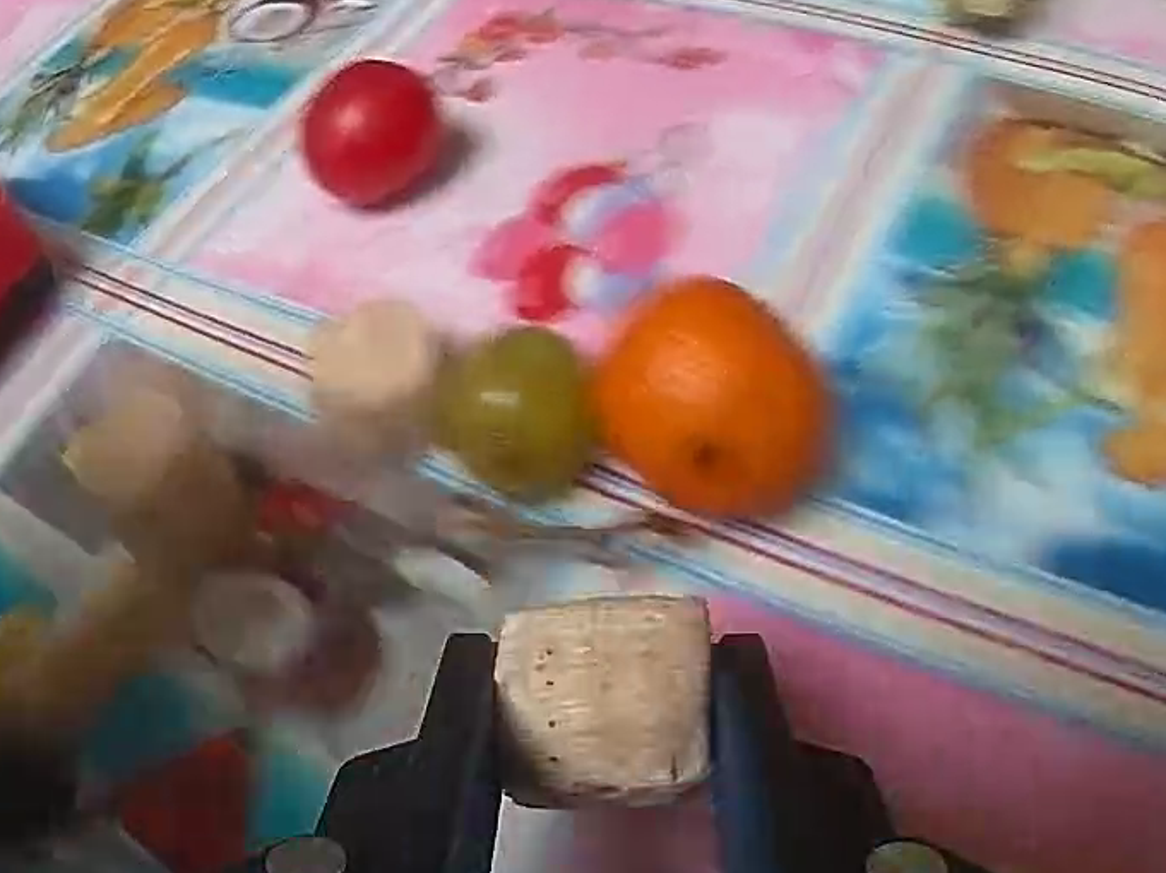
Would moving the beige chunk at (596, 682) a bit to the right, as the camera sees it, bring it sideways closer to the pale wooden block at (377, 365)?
No.
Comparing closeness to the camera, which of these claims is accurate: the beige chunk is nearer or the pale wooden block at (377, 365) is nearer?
The beige chunk is nearer.
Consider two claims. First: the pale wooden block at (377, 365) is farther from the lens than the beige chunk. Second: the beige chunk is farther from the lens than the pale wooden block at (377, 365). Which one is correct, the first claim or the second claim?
The first claim.
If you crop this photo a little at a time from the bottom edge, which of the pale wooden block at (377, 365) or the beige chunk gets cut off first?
The beige chunk.
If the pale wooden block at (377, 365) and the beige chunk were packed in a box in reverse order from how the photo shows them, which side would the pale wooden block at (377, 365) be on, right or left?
Right.
